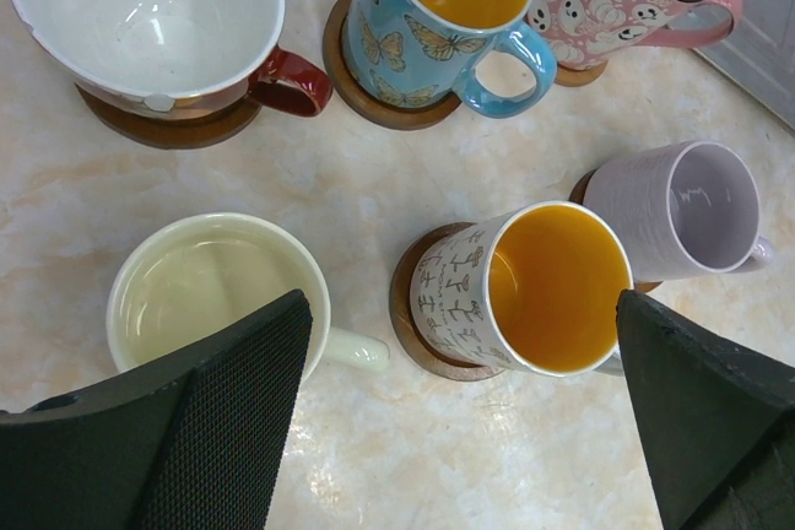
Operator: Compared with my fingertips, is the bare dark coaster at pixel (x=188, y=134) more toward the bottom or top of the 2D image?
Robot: Top
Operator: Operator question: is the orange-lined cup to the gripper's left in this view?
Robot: No
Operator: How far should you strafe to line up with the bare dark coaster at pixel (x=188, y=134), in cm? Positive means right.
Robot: -16.3
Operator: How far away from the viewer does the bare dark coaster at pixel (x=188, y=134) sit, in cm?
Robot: 31.2
